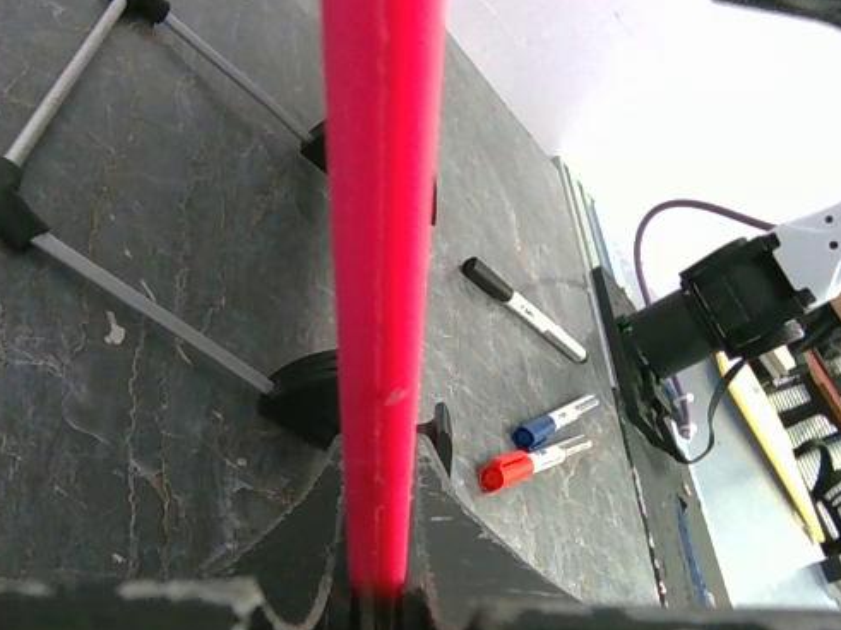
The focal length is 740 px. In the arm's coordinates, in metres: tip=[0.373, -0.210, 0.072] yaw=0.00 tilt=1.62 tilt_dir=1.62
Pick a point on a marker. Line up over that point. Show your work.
Marker: at (475, 269)
Where the gripper would land: (177, 565)
Offset right in the picture: about 0.153 m
Offset up in the picture: about 0.248 m
Picture right, in the arm's axes = (cos(yaw), sin(yaw)) = (cos(0.00), sin(0.00)) = (1.000, 0.000)
Picture up, in the arm's axes = (-sin(yaw), cos(yaw)) = (0.000, 1.000)
Move = offset right * picture right + offset up * picture up = 0.153 * (1.000, 0.000) + 0.248 * (0.000, 1.000) = (0.153, 0.248) m
Target = tip + move = (0.373, -0.210) + (0.153, 0.248) = (0.526, 0.038) m
Length of the move = sqrt(0.153^2 + 0.248^2) = 0.291 m
Lined up before the move (within 0.02 m)? 0.291 >= 0.02, so no
